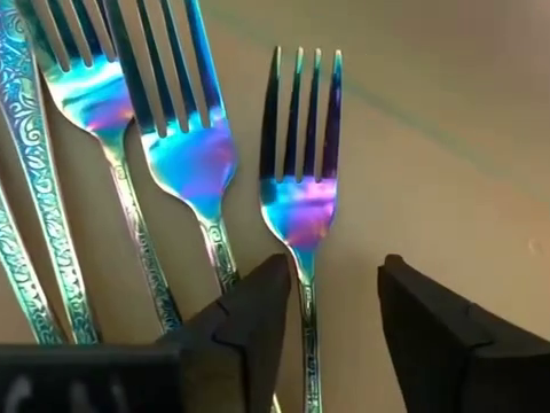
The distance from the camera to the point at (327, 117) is 11.0 cm.
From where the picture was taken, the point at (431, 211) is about 12.2 cm away.
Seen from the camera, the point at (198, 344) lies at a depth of 6.1 cm.
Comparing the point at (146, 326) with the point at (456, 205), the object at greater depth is the point at (456, 205).
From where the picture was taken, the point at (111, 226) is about 10.1 cm away.
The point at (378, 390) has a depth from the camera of 11.0 cm.
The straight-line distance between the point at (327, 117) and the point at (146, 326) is 7.7 cm.
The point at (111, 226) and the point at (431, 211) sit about 9.8 cm from each other.
